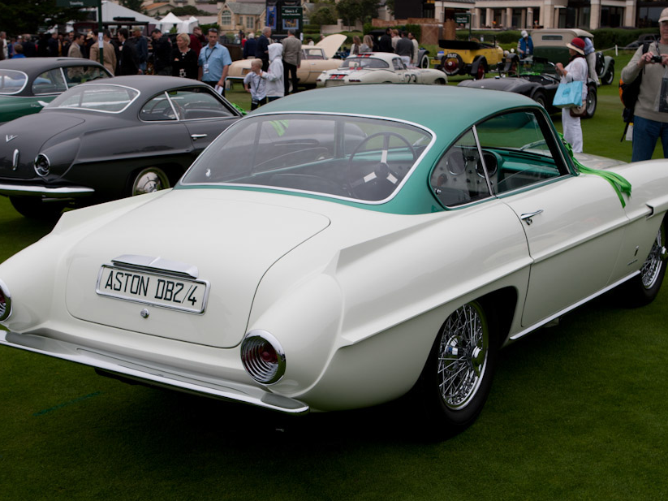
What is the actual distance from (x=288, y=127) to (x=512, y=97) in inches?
50.1

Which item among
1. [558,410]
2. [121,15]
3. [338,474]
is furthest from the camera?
[121,15]

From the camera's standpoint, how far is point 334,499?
3.09 meters

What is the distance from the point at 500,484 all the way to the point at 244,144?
7.01 ft

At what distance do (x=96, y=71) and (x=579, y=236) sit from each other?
868 centimetres

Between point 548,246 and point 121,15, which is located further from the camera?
point 121,15

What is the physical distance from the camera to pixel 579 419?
3.77 metres

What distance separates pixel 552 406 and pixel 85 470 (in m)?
2.24

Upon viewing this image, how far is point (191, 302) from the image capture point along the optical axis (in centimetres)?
300

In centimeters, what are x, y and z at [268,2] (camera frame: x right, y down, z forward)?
(-290, -1093, 3446)

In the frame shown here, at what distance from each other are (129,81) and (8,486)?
5.87 meters

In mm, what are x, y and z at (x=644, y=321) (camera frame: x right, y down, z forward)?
(2054, 472, 5146)

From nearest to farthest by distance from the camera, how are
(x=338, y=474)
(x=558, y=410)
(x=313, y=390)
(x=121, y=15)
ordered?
1. (x=313, y=390)
2. (x=338, y=474)
3. (x=558, y=410)
4. (x=121, y=15)

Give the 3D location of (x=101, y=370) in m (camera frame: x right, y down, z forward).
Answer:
(-0.93, 0.48, 3.13)

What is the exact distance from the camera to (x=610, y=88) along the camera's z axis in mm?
25024

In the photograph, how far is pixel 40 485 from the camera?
3.21 meters

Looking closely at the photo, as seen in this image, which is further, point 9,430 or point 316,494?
point 9,430

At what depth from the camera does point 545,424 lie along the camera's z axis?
372 centimetres

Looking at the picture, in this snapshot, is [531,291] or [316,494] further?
[531,291]

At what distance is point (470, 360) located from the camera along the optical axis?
3.65 meters

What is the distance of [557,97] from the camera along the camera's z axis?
35.6 ft

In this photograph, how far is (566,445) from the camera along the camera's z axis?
352 centimetres

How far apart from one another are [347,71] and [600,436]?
17.9m
